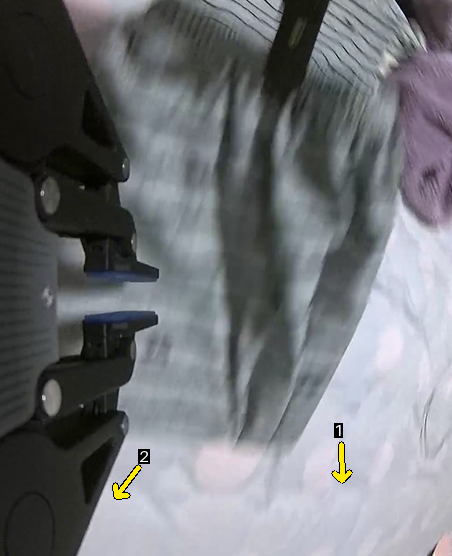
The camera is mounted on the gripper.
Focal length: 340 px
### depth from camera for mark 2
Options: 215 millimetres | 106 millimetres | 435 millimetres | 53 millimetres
215 millimetres

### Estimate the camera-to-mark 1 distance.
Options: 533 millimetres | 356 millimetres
356 millimetres

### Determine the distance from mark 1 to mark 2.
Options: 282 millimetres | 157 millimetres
282 millimetres

